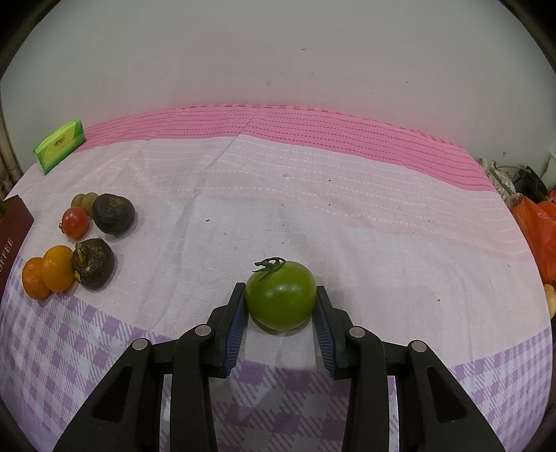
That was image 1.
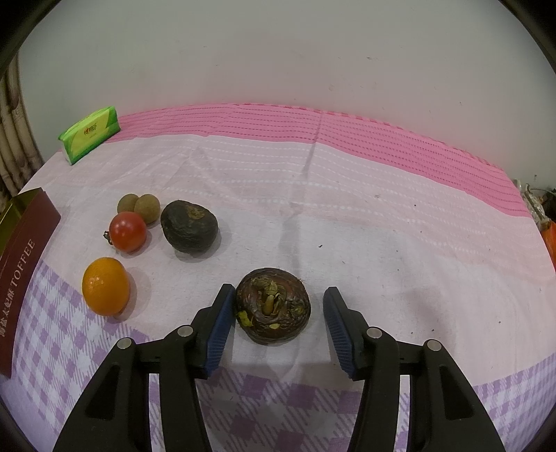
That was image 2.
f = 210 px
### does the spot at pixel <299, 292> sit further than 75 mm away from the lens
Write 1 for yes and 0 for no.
1

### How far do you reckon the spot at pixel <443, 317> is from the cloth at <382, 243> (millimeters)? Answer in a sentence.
In the real scene, the spot at pixel <443, 317> and the cloth at <382, 243> are separated by 75 mm, point to point.

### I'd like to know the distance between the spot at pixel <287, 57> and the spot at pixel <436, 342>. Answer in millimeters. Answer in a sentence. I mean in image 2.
The estimated distance from the spot at pixel <436, 342> to the spot at pixel <287, 57> is 411 mm.

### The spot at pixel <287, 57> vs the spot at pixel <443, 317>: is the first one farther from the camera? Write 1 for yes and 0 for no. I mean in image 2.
1

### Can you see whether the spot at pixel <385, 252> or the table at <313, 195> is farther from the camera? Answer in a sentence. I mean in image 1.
As for the spot at pixel <385, 252> and the table at <313, 195>, the farther away is the table at <313, 195>.

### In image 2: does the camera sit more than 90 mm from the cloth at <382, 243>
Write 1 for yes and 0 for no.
1

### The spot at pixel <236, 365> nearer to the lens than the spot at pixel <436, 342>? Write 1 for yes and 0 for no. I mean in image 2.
0

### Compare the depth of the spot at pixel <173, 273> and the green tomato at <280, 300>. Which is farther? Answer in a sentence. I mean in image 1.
Comparing the green tomato at <280, 300> and the spot at pixel <173, 273>, the more distant object is the spot at pixel <173, 273>.

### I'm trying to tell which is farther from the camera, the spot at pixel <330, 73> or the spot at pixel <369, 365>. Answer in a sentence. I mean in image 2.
Of the spot at pixel <330, 73> and the spot at pixel <369, 365>, the more remote from the camera is the spot at pixel <330, 73>.

